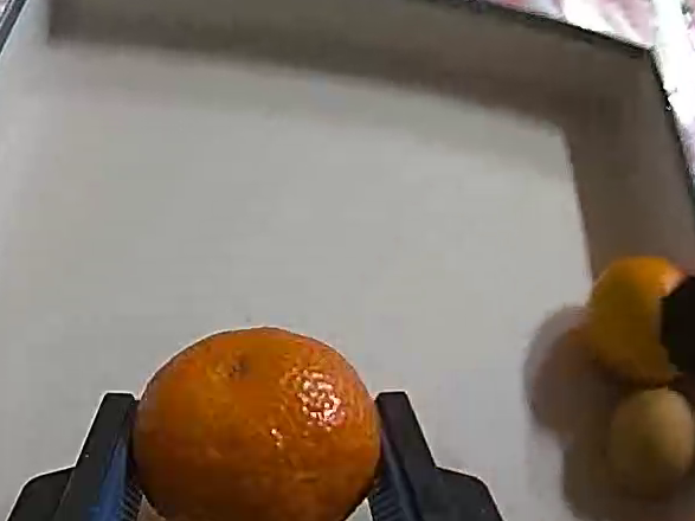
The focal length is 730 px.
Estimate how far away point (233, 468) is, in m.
0.094
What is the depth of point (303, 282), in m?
0.196
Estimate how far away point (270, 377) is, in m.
0.101
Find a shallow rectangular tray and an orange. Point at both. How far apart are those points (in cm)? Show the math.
Shallow rectangular tray: pixel (187, 143), depth ≈ 21.6 cm
Orange: pixel (253, 437), depth ≈ 9.5 cm
Difference across the image ≈ 5.7 cm
Depth difference = 21.6 - 9.5 = 12.1 cm
Total distance = sqrt(difference across the image^2 + depth difference^2) = sqrt(5.7^2 + 12.1^2) = 13.4 cm
